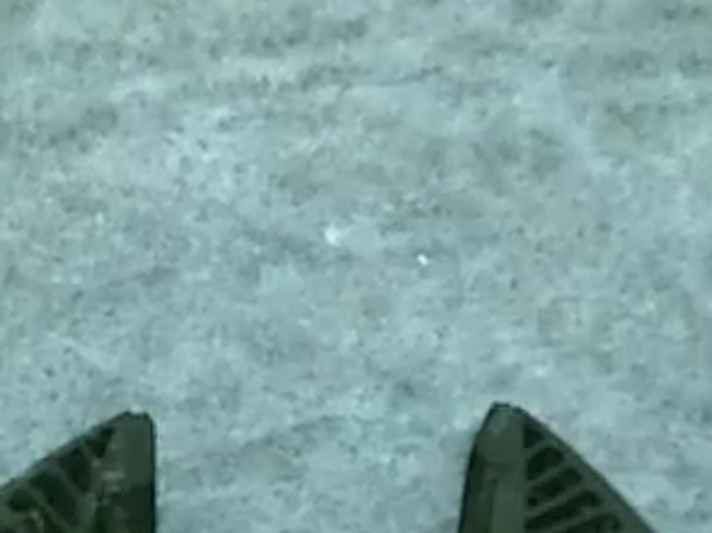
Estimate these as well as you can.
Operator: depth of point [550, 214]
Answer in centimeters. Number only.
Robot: 13.4
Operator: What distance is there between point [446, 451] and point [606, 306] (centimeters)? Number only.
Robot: 2.6
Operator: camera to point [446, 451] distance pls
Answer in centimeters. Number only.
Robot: 13.1
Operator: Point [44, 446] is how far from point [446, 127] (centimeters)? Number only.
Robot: 6.2
